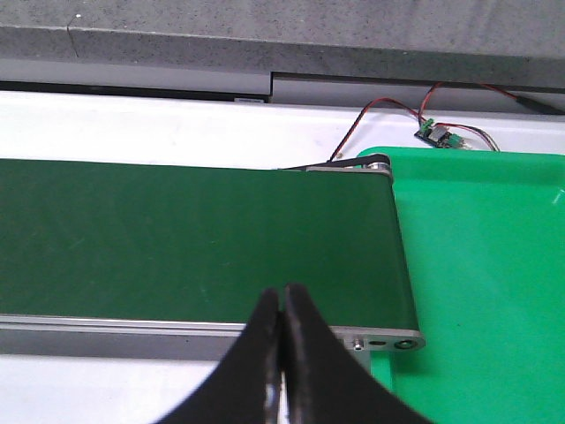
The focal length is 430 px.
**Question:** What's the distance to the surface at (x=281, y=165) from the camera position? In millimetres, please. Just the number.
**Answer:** 492

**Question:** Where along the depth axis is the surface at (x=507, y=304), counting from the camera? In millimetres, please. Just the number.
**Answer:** 387

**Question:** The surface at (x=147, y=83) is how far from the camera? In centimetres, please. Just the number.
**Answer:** 55.7

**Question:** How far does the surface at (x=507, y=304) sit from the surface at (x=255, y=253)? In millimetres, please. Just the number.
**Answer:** 231

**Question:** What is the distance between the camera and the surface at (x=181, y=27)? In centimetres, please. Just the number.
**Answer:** 49.5

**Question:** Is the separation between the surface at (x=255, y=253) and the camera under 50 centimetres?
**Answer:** yes

